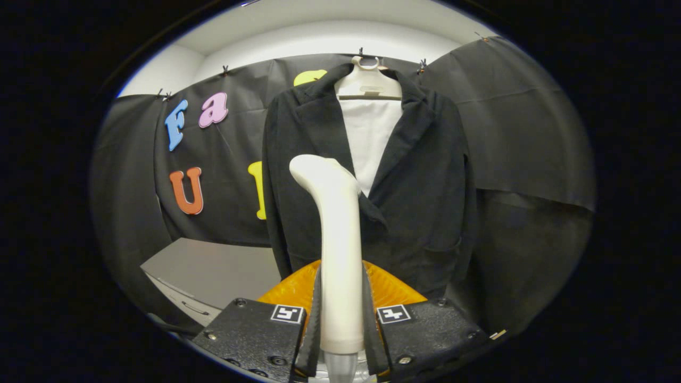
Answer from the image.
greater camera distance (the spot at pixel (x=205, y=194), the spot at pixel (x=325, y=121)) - the spot at pixel (x=205, y=194)
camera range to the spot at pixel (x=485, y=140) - 0.404 m
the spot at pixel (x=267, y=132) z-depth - 0.269 m
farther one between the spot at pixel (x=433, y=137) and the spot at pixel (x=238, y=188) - the spot at pixel (x=238, y=188)
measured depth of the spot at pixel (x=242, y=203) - 0.720 m
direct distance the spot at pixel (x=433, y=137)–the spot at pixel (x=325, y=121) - 0.187 m
